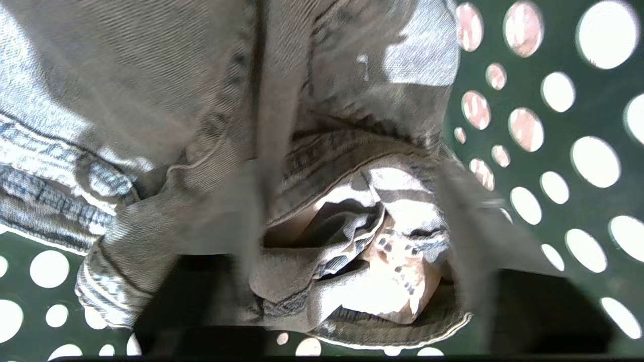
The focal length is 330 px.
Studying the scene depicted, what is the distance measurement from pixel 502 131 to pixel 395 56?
0.195 feet

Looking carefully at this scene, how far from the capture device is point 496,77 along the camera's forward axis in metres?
0.134

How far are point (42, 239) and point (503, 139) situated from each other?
0.237 m

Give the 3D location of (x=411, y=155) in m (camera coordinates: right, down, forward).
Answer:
(0.038, -0.011, 0.139)

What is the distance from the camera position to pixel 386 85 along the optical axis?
5.62 inches

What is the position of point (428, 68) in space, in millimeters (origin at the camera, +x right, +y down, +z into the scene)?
(46, -50, 142)

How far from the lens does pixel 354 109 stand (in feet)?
0.463

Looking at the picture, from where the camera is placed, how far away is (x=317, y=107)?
0.141m

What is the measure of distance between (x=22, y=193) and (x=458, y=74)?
225mm

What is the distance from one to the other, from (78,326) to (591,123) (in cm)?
25.3

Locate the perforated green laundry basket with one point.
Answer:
(578, 151)

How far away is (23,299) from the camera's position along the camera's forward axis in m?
0.166

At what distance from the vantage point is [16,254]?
0.547 feet

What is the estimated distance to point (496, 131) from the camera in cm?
15.0

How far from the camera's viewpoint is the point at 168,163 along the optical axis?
0.143m
